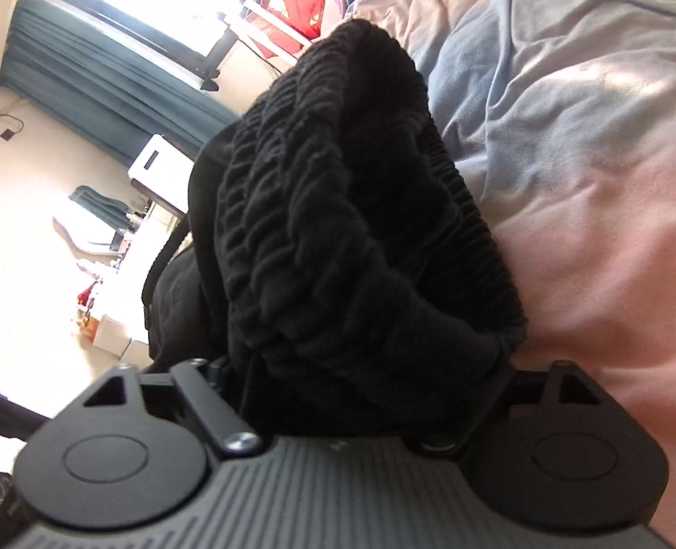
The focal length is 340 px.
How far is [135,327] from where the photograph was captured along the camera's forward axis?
1208 millimetres

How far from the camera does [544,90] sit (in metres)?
0.15

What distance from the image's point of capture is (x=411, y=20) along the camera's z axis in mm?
346

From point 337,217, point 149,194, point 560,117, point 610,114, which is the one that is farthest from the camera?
point 149,194

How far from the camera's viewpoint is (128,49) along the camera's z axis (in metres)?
1.30

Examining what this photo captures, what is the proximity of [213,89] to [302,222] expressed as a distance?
199.6 centimetres

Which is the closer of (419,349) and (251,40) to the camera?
(419,349)

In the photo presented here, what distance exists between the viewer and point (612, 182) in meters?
0.11

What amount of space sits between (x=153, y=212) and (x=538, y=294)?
1753 mm

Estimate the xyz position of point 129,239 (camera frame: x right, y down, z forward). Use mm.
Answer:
(-1044, -167, 1445)

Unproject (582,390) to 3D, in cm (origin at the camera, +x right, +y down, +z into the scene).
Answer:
(6.3, 3.1, 6.7)

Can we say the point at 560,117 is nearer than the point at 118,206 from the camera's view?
Yes

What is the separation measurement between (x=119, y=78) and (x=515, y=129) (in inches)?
84.25

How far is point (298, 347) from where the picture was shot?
0.217 feet

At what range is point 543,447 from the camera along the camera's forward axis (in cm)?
4.9

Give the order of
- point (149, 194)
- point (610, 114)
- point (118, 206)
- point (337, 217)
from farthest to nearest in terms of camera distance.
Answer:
point (118, 206), point (149, 194), point (610, 114), point (337, 217)

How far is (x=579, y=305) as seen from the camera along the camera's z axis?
0.10m

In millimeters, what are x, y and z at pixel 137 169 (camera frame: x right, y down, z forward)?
(-892, -461, 1253)

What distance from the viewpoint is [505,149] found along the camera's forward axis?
0.536 ft

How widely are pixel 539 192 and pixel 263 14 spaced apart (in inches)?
55.53

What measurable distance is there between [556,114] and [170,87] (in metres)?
1.99

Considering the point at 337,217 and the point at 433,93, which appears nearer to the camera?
the point at 337,217

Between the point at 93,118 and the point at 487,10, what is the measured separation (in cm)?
232.9
